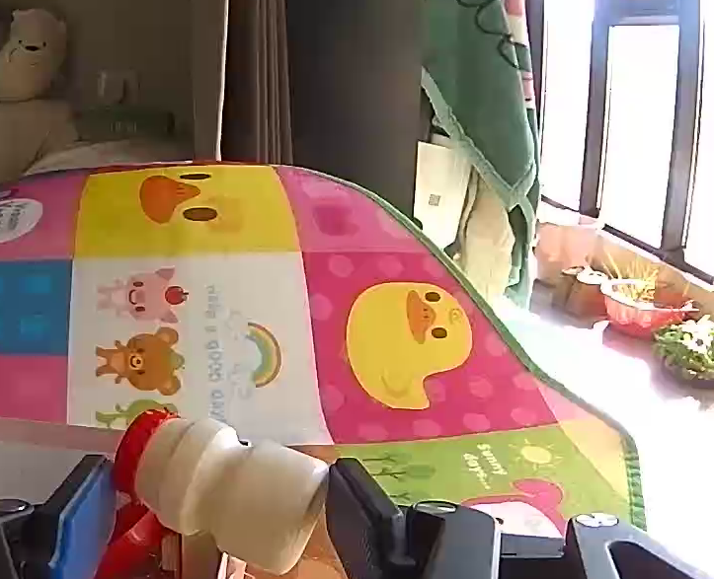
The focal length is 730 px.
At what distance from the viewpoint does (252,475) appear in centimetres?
12.6

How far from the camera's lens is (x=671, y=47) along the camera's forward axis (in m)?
2.630

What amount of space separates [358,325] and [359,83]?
62.0 cm

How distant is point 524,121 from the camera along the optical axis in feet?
5.041

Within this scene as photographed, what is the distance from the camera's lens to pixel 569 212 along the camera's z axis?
3.260 metres

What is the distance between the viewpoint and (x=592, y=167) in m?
3.303

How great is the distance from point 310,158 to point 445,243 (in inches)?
26.92

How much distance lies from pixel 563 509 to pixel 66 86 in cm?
124.4

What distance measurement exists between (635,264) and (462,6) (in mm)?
1575

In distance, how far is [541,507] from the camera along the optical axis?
500 millimetres

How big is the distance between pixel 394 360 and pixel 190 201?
0.243 meters

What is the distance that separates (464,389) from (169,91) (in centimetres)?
99.1

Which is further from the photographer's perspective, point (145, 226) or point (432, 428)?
point (145, 226)

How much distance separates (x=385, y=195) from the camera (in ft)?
4.094

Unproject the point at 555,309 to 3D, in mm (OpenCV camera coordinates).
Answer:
(739, 71, 2665)

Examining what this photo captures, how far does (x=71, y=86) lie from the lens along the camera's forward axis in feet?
4.442

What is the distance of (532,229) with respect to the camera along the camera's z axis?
1.695m

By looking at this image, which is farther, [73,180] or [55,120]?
[55,120]

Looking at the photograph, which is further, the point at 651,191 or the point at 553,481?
the point at 651,191

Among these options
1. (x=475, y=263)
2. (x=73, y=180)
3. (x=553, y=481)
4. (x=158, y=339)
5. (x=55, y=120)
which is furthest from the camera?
(x=475, y=263)

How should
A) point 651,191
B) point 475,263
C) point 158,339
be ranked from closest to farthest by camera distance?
point 158,339 < point 475,263 < point 651,191

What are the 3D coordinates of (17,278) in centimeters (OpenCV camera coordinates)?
(-28.6, -1.0, 57.7)

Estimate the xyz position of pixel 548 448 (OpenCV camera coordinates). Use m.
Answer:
(0.158, 0.126, 0.575)
